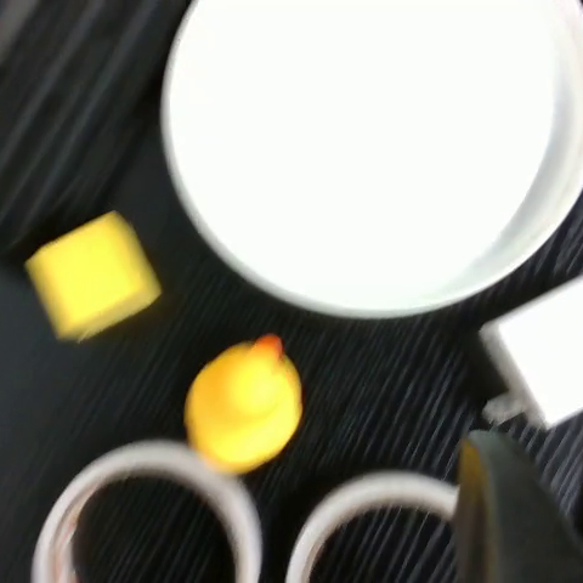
<question>To keep the white block located at (575, 345) in view, which half of the photo should you cover, the right or left?
[A] left [B] right</question>
<answer>A</answer>
<question>After a horizontal flip of the image, would the yellow duck sit on the left side of the white block located at (575, 345)?
[A] yes [B] no</question>
<answer>B</answer>
<question>Which side of the yellow duck, right or left from the camera's view, is nearer to the yellow cube located at (91, 276) for a hand to reach in?
[A] right [B] left</question>
<answer>B</answer>
<question>Suppose you tipped the photo onto its side so its top edge faced right. Which of the yellow cube located at (91, 276) or the yellow duck would sit nearer the left edge?
[A] the yellow duck [B] the yellow cube</question>
<answer>A</answer>
<question>To get the yellow cube located at (91, 276) more centred, should the arm rotate the camera a bit left?
[A] no [B] yes</question>
<answer>B</answer>
<question>Treating the picture as a map oriented with south at the top, which is further south: the yellow duck or the yellow cube located at (91, 276)?
[A] the yellow cube [B] the yellow duck</question>
<answer>A</answer>
